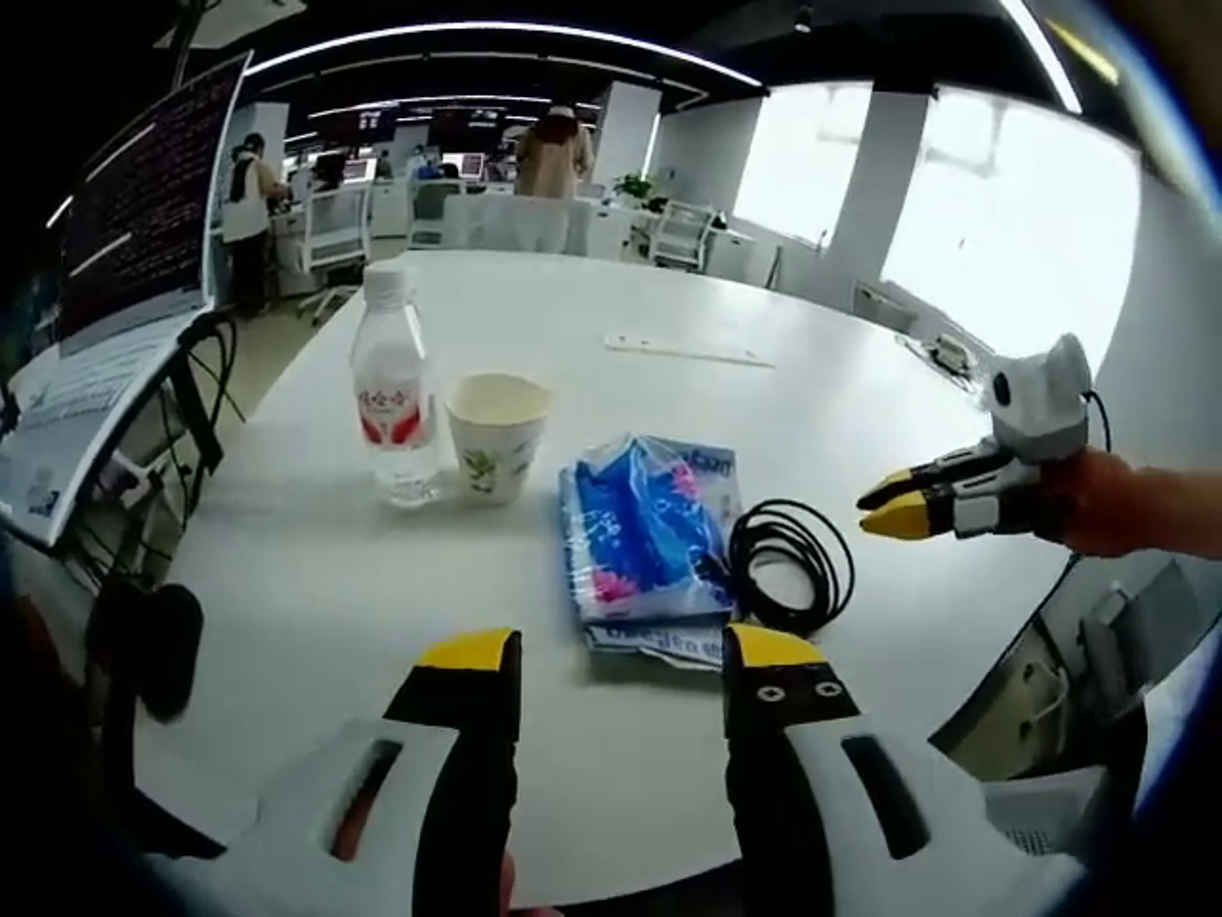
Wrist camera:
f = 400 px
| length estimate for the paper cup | 0.09 metres |
